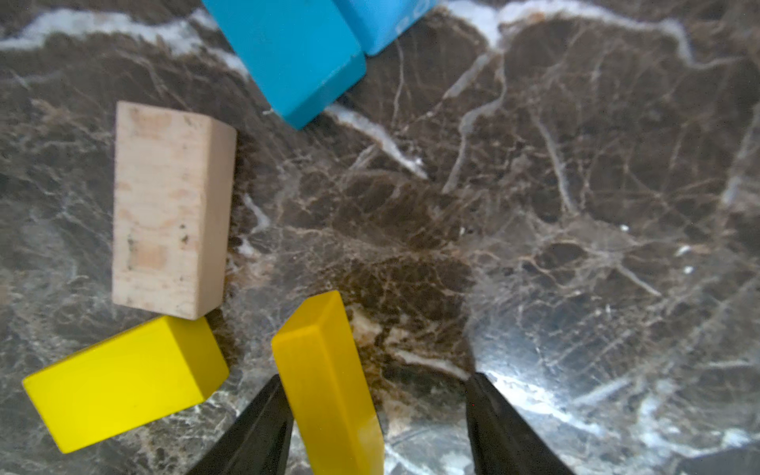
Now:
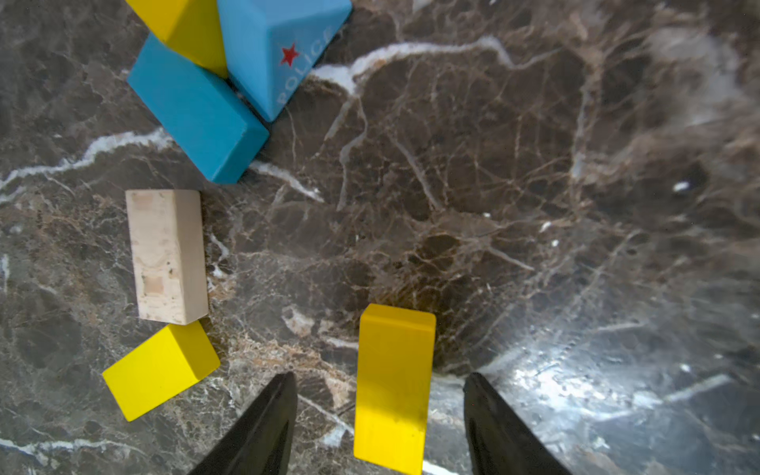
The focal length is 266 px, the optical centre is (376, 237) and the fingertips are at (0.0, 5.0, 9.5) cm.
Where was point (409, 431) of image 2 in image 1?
out of view
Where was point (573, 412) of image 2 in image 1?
[664, 448]
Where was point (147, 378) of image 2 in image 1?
[113, 392]
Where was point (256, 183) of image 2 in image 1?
[331, 135]
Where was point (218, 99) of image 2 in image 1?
[330, 7]
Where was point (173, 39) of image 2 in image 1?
out of view
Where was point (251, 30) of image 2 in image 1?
out of view
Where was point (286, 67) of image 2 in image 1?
out of view
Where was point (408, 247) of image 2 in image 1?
[525, 251]
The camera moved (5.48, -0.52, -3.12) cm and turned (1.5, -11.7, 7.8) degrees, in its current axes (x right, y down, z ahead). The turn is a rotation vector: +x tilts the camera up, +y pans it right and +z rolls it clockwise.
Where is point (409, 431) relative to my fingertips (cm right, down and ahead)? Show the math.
In image 1: out of view, so can't triangulate
Depth: about 9.5 cm
Right of the camera: about 1.2 cm
Down from the camera: about 6.5 cm
From the fingertips = (right, down, depth) - fingertips = (1.2, 6.5, 9.5) - (0.0, 5.0, 9.5) = (1.2, 1.5, 0.0) cm
Between the fingers? maybe
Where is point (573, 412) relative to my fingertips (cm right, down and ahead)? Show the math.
In image 1: (664, 448)
Lens distortion: small
Corrected for the turn = (664, 448) rotated by (-1.5, 11.7, -7.8) degrees = (871, 473)
Disparity in x = 871 - 573 = 298 px
Pixels from centre = 871 - 376 = 495 px
Depth = (focal length * move right - pixels from centre * move ahead) / disparity = (266 * 5.48 - 495 * (-3.12)) / 298 = (1457.68 - (-1544.4)) / 298 = 3002.08 / 298 = 10.1 cm
Right of the camera: about 7.5 cm
Down from the camera: about 6.3 cm
From the fingertips = (right, down, depth) - fingertips = (7.5, 6.3, 10.1) - (0.0, 5.0, 9.5) = (7.5, 1.3, 0.6) cm
Between the fingers? no
